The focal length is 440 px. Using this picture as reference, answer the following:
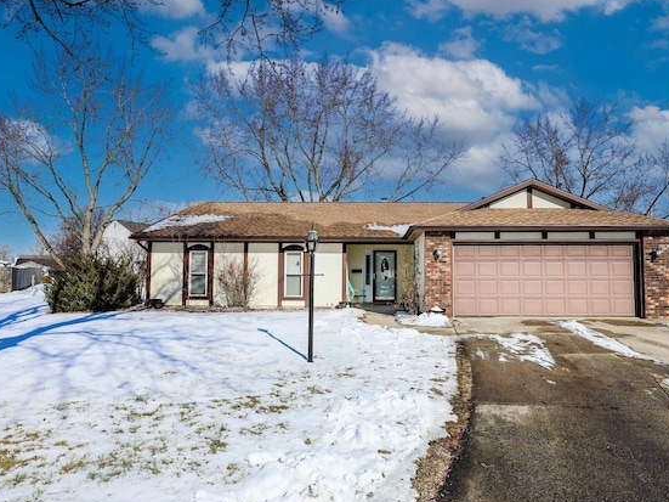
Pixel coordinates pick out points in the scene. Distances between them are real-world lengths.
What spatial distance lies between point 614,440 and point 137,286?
47.5 feet

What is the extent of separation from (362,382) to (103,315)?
9.22 m

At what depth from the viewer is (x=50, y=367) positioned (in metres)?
6.11

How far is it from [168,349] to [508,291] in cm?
857

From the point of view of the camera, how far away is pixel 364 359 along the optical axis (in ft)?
23.0

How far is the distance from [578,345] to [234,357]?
6017mm

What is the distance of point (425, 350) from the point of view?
299 inches

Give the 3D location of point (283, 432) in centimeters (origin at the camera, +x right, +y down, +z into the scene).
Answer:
(-46, 164, 402)

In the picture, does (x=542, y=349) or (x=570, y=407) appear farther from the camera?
(x=542, y=349)

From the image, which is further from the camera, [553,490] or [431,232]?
[431,232]

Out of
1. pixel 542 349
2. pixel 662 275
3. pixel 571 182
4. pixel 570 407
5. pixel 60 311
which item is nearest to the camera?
pixel 570 407

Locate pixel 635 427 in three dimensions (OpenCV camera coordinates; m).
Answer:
(2.94, 1.72, 4.16)

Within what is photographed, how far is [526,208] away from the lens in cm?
1290

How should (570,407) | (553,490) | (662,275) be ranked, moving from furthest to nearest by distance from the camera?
1. (662,275)
2. (570,407)
3. (553,490)

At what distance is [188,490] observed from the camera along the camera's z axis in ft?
9.84

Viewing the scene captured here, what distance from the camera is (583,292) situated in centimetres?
1144

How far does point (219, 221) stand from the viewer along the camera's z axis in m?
16.2

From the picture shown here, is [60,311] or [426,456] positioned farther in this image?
[60,311]

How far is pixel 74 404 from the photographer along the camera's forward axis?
4.79 meters

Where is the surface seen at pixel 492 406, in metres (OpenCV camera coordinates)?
(1.77, 1.74, 4.84)

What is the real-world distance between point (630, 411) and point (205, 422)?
4419 millimetres

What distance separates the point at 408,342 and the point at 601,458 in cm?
487

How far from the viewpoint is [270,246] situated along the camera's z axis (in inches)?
599
